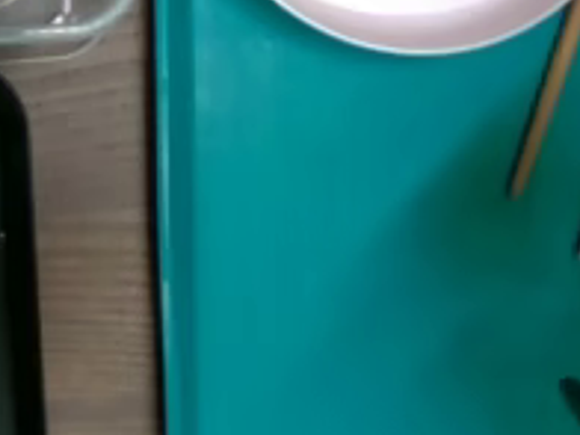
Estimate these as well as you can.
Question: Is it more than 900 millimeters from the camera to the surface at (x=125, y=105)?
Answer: no

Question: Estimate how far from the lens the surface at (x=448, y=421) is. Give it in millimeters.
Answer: approx. 413 millimeters

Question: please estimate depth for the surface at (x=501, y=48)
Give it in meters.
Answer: approx. 0.402 meters

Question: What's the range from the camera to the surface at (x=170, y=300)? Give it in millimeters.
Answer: approx. 362 millimeters

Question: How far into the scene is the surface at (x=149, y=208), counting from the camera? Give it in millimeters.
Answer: approx. 369 millimeters

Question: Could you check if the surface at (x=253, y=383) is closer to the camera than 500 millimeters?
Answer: yes

